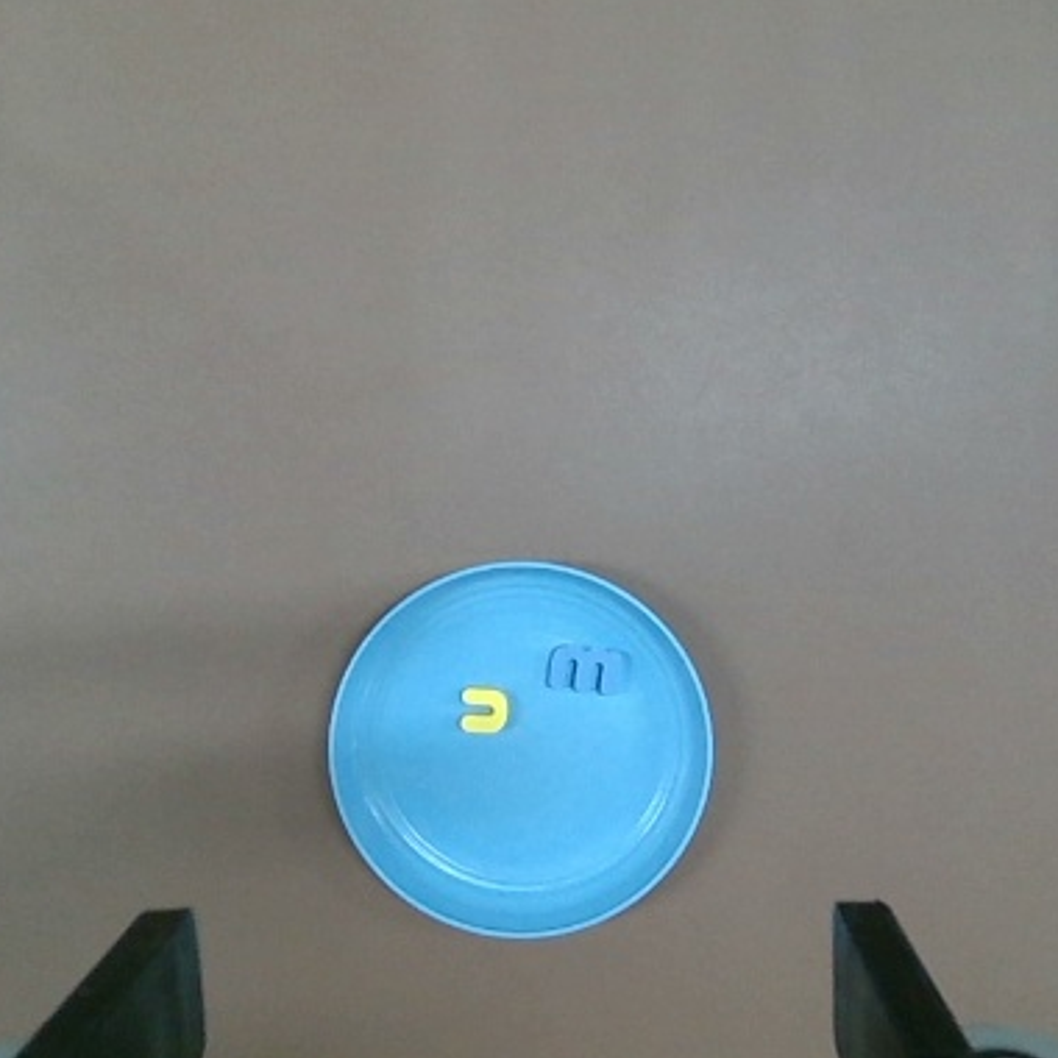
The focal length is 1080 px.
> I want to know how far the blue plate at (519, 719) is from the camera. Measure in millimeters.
573 mm
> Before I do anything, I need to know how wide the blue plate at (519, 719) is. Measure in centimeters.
19.8 cm
